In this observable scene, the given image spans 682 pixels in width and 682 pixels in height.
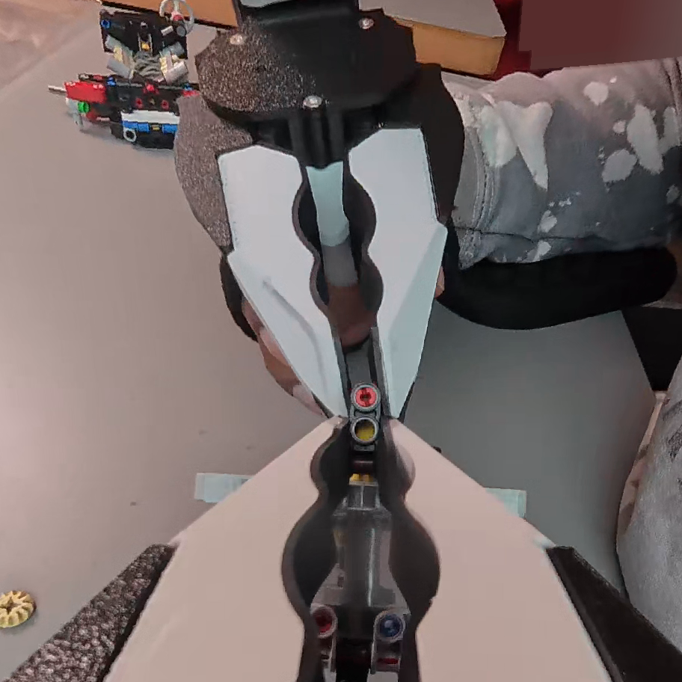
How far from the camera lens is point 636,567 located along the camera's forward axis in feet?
0.691

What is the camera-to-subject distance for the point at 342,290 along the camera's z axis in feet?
0.841

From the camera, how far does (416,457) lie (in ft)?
0.381

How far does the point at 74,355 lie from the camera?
289 mm

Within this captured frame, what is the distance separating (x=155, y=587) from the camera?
8.3 cm

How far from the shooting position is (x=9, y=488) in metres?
0.228

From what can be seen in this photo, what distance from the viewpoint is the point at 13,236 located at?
0.355 m

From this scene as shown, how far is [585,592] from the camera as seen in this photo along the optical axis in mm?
79
